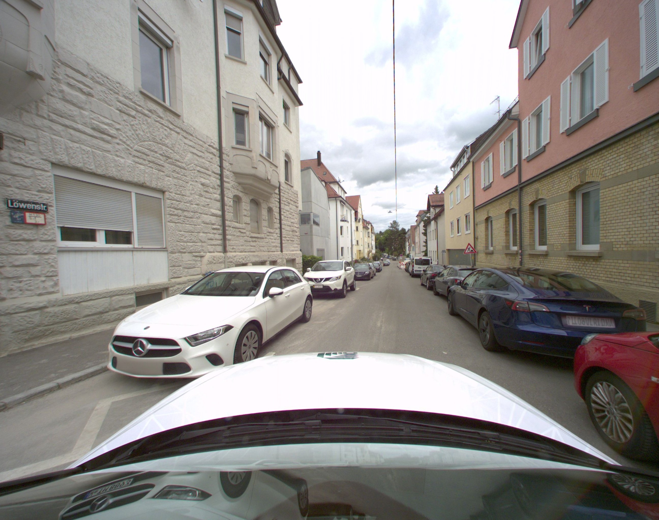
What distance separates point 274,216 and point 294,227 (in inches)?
100

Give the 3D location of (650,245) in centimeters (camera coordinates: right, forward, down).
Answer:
(699, 545, -30)

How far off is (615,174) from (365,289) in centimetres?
936

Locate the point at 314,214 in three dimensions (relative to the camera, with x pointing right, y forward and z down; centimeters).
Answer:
(-182, 2333, -413)

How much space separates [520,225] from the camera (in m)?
10.8

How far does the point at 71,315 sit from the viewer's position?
15.0 feet

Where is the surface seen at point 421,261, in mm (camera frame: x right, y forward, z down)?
(8261, 23378, 322)

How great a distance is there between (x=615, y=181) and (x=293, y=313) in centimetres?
867

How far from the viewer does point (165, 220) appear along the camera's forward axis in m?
6.69

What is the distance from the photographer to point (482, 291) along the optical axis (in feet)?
15.9

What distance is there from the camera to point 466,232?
62.6 feet

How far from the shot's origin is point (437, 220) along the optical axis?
1222 inches

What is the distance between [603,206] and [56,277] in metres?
12.5

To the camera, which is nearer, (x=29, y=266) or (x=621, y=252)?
(x=29, y=266)

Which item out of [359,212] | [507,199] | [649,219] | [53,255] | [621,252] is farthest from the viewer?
[359,212]

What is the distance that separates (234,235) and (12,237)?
5698mm

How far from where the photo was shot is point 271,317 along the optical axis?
4.06m

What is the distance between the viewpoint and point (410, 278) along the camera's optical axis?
21874 millimetres

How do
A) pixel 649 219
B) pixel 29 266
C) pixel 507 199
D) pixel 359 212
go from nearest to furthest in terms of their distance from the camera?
pixel 29 266
pixel 649 219
pixel 507 199
pixel 359 212

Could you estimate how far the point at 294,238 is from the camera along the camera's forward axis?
15087 millimetres

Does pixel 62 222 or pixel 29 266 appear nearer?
pixel 29 266

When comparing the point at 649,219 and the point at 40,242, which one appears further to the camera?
the point at 649,219

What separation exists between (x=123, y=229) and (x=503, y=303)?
7.79m
